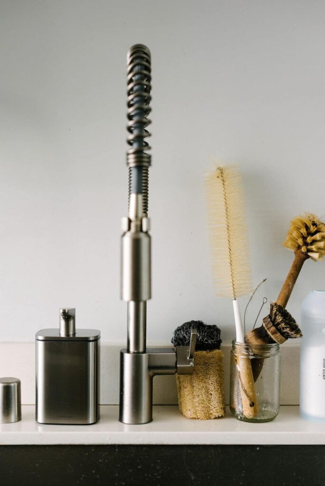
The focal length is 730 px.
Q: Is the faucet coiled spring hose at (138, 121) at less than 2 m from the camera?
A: yes
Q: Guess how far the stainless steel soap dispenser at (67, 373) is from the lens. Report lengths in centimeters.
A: 105.5 cm
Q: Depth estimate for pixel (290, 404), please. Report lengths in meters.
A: 1.163 m
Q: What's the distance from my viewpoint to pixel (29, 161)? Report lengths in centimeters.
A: 117.0 cm
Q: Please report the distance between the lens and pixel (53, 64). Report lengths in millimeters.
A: 1171 mm
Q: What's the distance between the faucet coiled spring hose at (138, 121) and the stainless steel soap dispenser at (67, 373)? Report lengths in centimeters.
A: 38.3 cm
